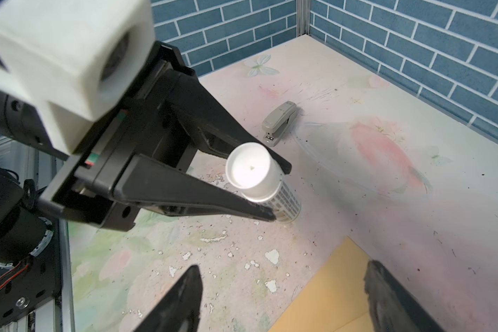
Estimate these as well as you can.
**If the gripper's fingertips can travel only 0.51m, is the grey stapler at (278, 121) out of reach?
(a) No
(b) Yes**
(a) No

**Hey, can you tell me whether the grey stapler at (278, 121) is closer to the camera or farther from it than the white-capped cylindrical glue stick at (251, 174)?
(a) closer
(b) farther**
(b) farther

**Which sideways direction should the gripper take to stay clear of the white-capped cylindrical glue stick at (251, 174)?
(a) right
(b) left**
(a) right

